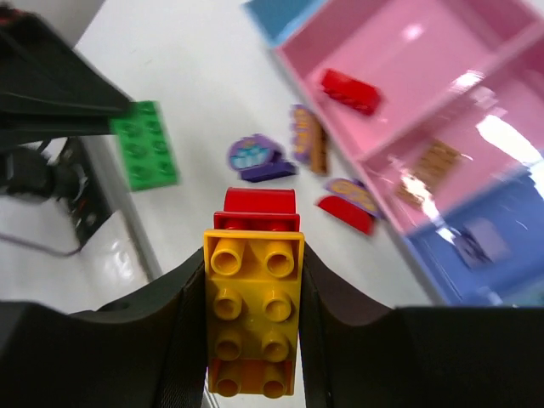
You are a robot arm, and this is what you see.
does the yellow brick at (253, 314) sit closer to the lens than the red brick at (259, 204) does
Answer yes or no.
yes
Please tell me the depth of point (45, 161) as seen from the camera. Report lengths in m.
0.529
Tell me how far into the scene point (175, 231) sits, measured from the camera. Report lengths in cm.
49.0
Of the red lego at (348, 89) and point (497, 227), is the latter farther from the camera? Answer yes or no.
no
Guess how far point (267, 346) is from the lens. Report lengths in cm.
11.5
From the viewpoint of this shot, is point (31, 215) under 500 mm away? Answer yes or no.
no
